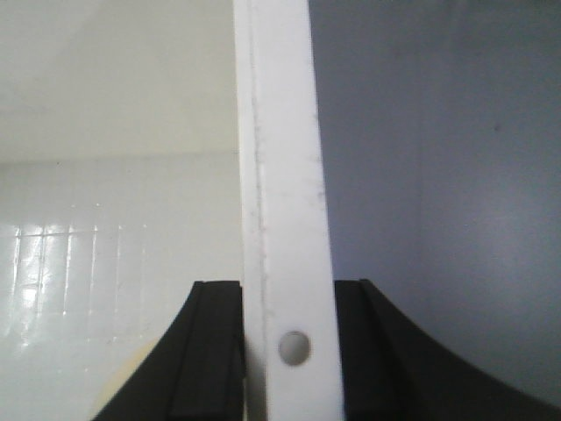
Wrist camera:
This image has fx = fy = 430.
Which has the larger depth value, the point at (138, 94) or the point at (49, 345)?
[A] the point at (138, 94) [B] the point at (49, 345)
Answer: [B] the point at (49, 345)
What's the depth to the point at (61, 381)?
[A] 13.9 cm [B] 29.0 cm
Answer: [B] 29.0 cm
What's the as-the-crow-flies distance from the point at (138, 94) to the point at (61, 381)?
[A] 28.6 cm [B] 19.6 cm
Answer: [B] 19.6 cm
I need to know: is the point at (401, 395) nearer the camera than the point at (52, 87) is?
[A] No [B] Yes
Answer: [B] Yes
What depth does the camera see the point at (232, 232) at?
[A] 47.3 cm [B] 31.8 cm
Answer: [B] 31.8 cm
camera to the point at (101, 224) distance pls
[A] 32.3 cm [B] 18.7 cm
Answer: [A] 32.3 cm
